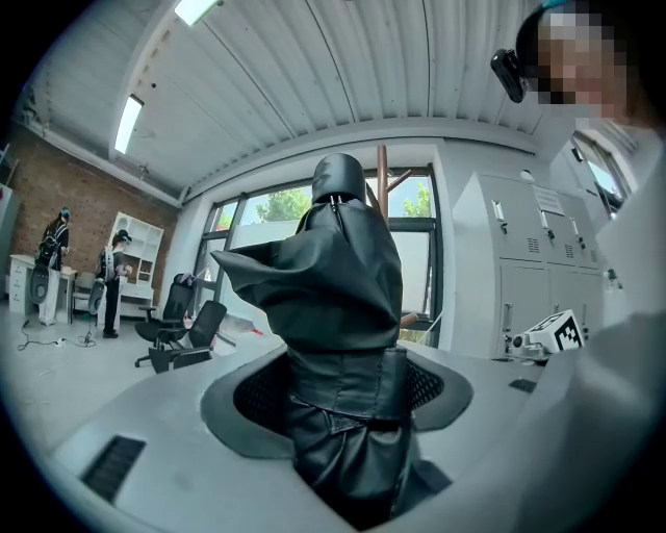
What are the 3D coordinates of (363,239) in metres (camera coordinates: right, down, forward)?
(0.015, -0.014, 0.086)

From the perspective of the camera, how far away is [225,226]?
7.351ft

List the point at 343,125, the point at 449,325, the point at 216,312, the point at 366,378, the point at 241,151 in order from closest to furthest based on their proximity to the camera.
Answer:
the point at 366,378 < the point at 449,325 < the point at 216,312 < the point at 343,125 < the point at 241,151

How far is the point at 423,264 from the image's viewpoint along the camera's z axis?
4.156 feet

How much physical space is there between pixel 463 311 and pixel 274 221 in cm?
206.4

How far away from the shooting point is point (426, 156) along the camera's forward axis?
1238 mm

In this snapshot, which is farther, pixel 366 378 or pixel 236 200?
pixel 236 200

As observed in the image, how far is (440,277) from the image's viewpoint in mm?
1104

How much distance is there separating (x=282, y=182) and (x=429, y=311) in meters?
2.244

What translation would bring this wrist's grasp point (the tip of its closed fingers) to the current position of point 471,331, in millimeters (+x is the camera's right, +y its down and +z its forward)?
(625, 254, 457)

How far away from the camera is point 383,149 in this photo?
0.451 meters

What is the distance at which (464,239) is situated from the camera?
0.747m

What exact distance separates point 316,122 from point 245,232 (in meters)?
1.658

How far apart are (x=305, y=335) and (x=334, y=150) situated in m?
1.787

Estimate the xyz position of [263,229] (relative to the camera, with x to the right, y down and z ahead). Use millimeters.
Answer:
(-937, -471, 1904)

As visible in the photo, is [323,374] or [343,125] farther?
[343,125]

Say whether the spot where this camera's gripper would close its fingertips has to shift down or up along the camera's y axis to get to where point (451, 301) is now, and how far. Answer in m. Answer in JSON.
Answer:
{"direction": "down", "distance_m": 0.181}

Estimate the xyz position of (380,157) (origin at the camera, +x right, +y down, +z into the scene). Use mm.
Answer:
(144, -354, 446)

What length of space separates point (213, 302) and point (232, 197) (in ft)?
6.441

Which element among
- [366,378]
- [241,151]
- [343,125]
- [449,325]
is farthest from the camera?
[241,151]

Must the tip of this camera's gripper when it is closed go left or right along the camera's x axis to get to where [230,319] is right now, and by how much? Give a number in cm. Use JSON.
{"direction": "left", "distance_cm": 142.0}

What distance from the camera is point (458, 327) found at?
72.9 centimetres

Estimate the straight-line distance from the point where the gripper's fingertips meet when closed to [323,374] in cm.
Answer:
4.0

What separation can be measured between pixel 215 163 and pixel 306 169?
156.2cm

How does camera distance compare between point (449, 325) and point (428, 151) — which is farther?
point (428, 151)

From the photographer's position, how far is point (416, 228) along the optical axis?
1.276 meters

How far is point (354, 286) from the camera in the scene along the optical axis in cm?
7.3
